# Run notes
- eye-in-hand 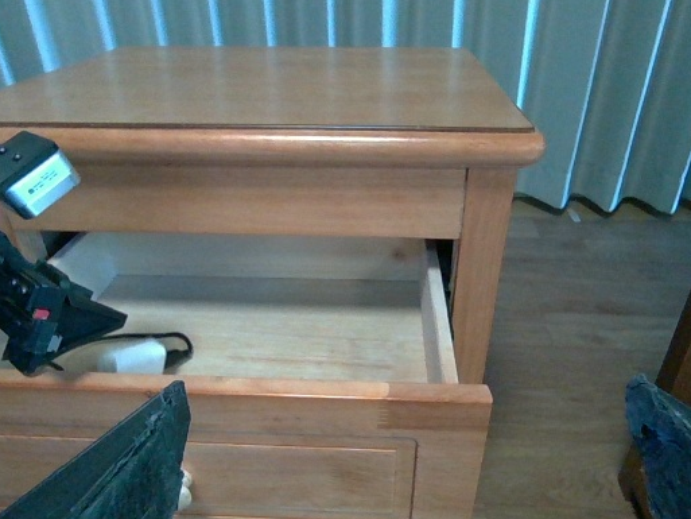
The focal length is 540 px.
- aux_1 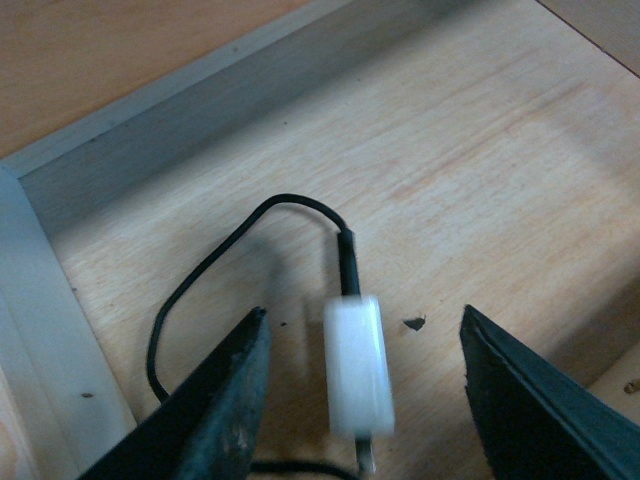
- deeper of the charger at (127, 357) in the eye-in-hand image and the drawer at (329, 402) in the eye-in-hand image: the charger
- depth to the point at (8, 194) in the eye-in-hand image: 284 mm
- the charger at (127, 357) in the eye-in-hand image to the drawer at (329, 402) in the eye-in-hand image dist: 231 mm
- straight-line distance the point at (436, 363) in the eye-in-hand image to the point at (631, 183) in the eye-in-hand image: 1254 mm
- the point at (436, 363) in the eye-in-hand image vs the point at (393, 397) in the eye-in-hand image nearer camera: the point at (393, 397) in the eye-in-hand image
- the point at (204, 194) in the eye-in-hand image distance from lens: 425 mm
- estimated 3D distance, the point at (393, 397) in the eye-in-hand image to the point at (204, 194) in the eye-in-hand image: 232 mm
